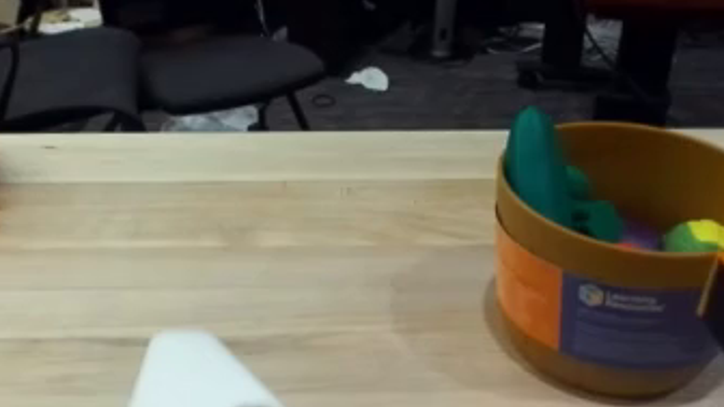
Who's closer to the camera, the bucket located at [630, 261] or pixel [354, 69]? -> The bucket located at [630, 261], I think.
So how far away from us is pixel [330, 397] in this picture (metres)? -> The depth is 0.405m.
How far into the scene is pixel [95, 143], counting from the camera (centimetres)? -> Close to 65.9cm.
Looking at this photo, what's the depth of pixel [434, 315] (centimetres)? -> It's roughly 46.3cm from the lens.
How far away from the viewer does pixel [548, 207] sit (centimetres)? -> Depth: 39.9cm.
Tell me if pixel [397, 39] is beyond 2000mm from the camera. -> yes
